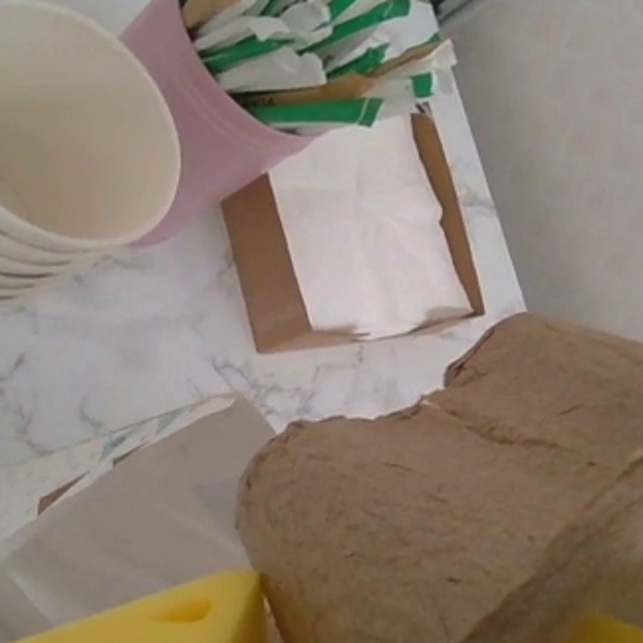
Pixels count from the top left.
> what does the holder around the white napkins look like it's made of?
it looks like brown cardboard.
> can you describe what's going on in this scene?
a white marble-patterned surface holds a stack of pale cups, a pink cup full of wrapped sticks or straws, and a brown box of white napkins. a bundle of crinkled brown paper sits in front, next to some flat pale paper. yellow gripper fingers poke in along the bottom edge.
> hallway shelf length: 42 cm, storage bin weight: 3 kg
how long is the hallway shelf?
the hallway shelf is 42 cm long.
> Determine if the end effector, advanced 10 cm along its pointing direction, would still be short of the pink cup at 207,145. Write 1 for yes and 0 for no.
1
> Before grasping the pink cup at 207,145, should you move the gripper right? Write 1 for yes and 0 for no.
0
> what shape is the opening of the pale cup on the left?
it's round, though it looks like an oval from this angle.
